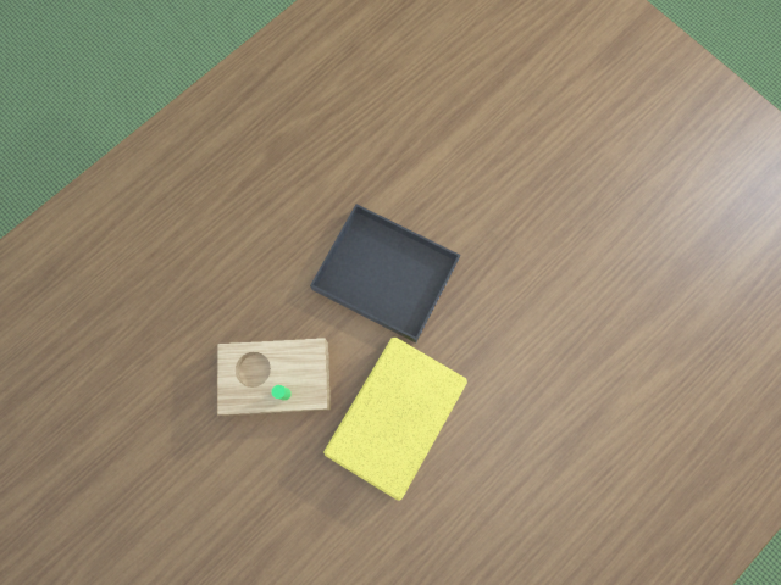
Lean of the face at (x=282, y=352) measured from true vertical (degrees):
90
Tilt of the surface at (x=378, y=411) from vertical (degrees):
90
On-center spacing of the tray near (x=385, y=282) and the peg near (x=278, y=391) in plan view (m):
0.13
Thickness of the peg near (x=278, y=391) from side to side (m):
0.01
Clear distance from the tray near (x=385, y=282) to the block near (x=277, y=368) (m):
0.03
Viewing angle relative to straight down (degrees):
13
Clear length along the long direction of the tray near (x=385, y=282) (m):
0.10
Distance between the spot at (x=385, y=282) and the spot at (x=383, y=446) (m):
0.14
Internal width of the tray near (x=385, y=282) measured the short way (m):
0.08
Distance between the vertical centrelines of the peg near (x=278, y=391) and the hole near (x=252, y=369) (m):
0.03
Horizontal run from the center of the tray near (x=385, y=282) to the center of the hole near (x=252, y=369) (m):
0.13
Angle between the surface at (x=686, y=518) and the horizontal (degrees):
0
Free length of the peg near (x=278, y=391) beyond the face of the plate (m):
0.03
